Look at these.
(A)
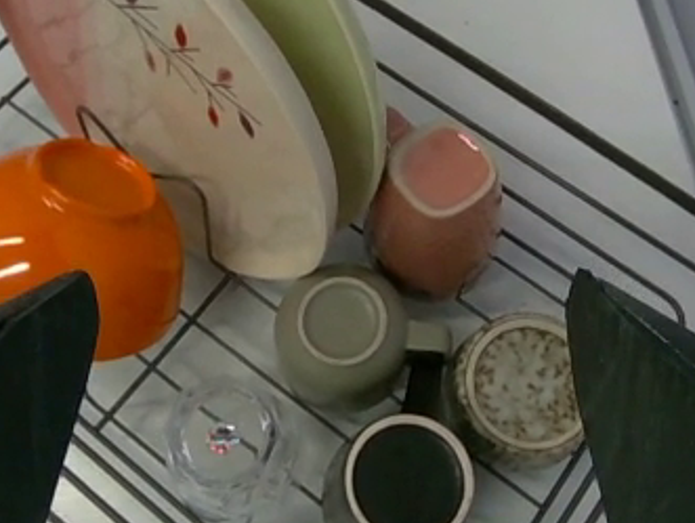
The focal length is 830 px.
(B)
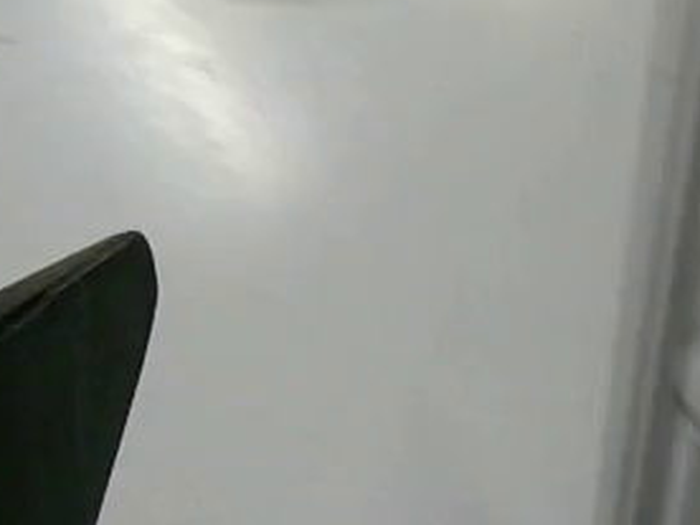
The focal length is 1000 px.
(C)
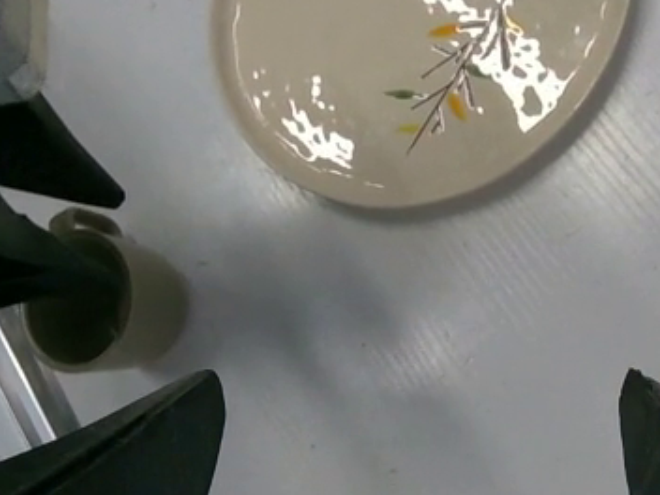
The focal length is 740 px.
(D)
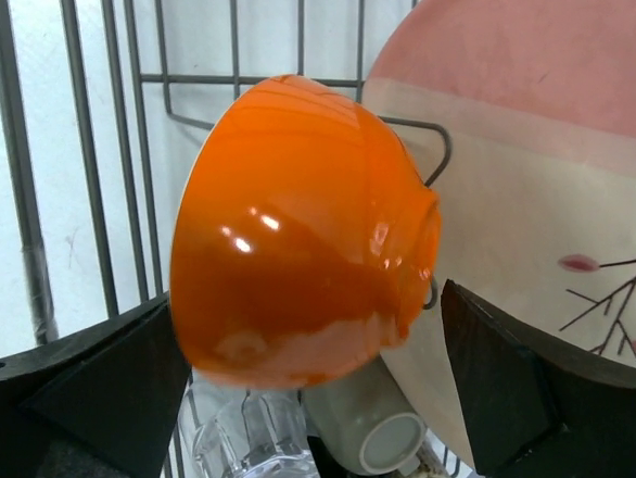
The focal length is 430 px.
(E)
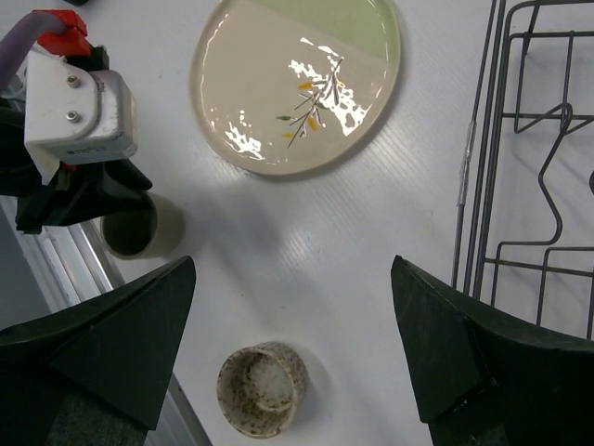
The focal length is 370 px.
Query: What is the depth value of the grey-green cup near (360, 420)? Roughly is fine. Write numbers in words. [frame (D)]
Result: eight inches
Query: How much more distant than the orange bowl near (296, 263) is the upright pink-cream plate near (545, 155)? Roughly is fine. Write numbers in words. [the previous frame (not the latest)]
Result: one inch
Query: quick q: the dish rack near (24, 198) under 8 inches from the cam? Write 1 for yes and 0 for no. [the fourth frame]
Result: 1
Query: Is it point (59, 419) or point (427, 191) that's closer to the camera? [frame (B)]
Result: point (59, 419)
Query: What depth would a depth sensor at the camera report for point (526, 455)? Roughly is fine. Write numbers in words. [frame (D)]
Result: three inches
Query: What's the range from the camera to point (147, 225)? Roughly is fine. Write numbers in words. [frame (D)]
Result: nine inches
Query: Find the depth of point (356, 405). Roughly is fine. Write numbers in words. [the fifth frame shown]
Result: twelve inches
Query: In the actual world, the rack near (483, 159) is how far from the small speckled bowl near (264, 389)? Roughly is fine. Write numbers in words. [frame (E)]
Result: eleven inches
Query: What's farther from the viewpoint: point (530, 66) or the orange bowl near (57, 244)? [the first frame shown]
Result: point (530, 66)
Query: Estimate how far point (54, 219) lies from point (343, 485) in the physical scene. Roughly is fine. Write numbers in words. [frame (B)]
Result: six inches
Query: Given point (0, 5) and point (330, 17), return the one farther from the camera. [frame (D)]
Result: point (330, 17)
